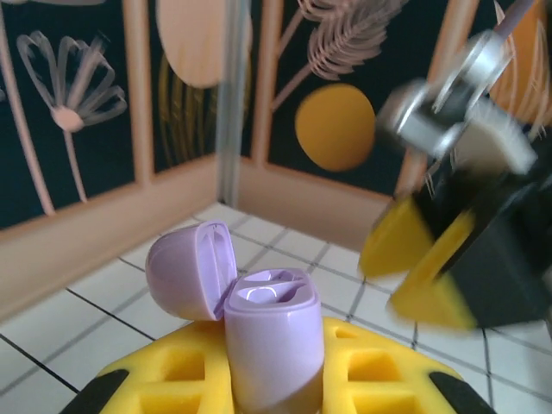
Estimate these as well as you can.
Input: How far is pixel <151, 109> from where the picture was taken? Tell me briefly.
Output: Seen from the camera, pixel <151, 109> lies at a depth of 617 mm.
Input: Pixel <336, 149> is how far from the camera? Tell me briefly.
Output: From where the picture was taken, pixel <336, 149> is about 739 mm away.
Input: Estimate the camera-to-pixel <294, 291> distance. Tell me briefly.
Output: Looking through the camera, pixel <294, 291> is about 77 mm away.
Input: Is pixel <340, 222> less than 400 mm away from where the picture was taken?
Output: no
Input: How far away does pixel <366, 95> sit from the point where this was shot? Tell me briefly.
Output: Relative to the camera, pixel <366, 95> sits at a depth of 673 mm.
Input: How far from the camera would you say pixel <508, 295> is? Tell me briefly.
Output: The camera sees pixel <508, 295> at a depth of 159 mm.
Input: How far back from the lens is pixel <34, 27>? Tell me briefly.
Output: In this image, the depth of pixel <34, 27> is roughly 415 mm.
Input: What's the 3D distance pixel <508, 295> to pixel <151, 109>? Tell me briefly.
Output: Measured in 3D, the distance from pixel <508, 295> to pixel <151, 109> is 608 mm.
